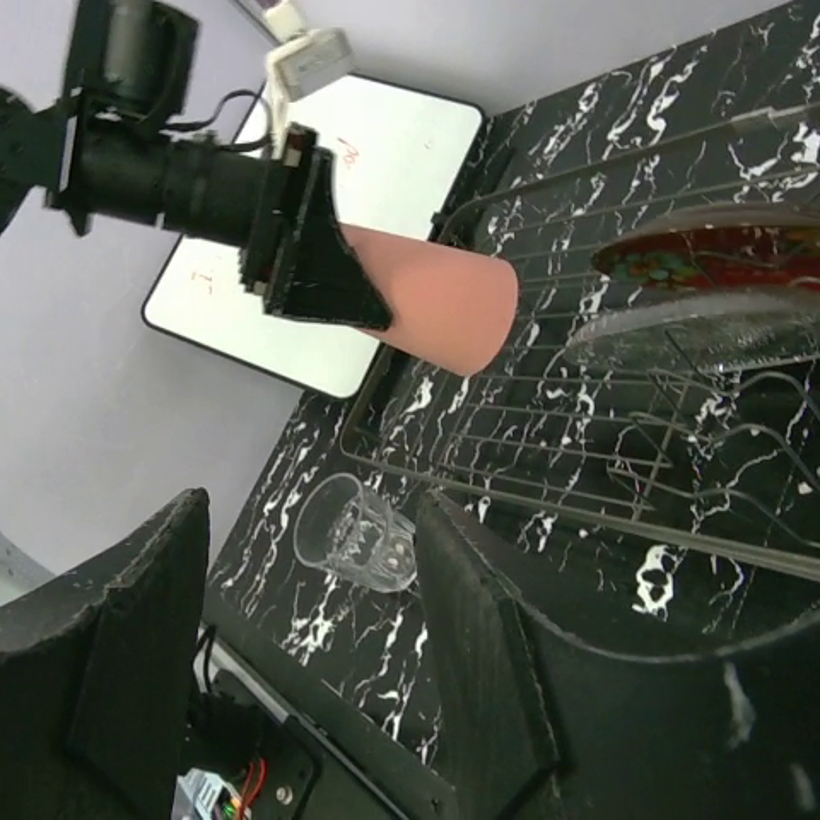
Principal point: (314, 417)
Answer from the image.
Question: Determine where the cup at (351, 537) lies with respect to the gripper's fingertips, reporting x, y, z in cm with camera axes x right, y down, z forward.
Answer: (3.3, 8.4, 42.7)

